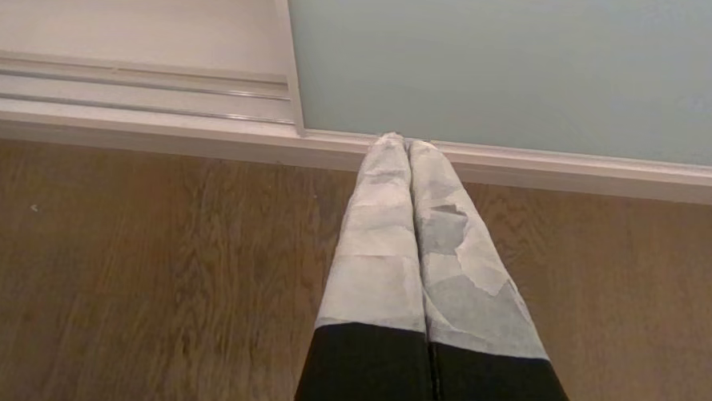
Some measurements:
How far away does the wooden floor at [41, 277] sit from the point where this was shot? 0.735 metres
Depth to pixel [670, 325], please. 0.744 metres
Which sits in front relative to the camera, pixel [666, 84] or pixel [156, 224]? pixel [666, 84]
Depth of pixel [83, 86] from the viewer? 0.776 metres
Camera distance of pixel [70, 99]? 0.766 metres
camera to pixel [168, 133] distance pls 0.771 metres
